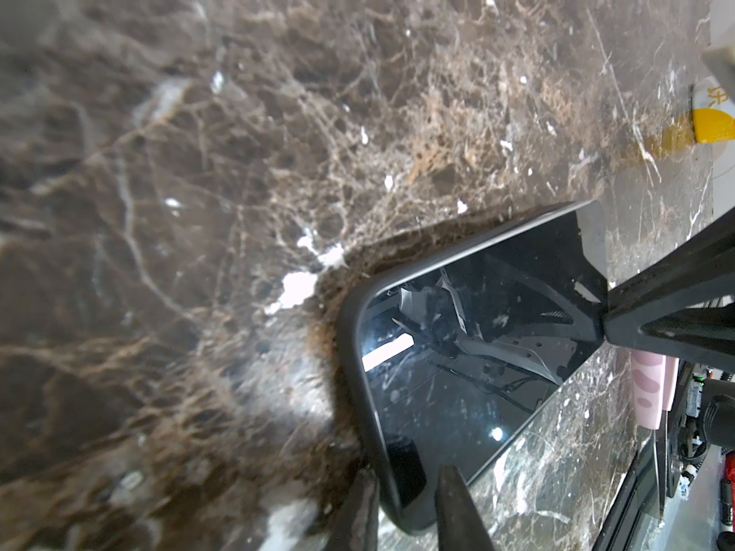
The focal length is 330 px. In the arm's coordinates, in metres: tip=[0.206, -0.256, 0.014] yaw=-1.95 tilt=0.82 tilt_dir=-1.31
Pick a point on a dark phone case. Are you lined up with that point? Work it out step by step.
Dark phone case: at (397, 275)
Where the gripper would land if it went straight down: (404, 490)
Gap right in the image ≈ -0.004 m
Gap up in the image ≈ 0.056 m
Image right, in the arm's axes = (cos(yaw), sin(yaw)) = (cos(-1.95), sin(-1.95)) = (-0.370, -0.929)
Image up, in the arm's axes = (-sin(yaw), cos(yaw)) = (0.929, -0.370)
Move = gap right × image right + gap up × image up = -0.004 × (-0.370, -0.929) + 0.056 × (0.929, -0.370) = (0.054, -0.017) m
Goal = tip + move = (0.206, -0.256) + (0.054, -0.017) = (0.260, -0.273) m
Distance to move = √(0.054² + (-0.017)²) = 0.057 m
Lined up (within 0.02 m)? 0.057 ≥ 0.02, so no
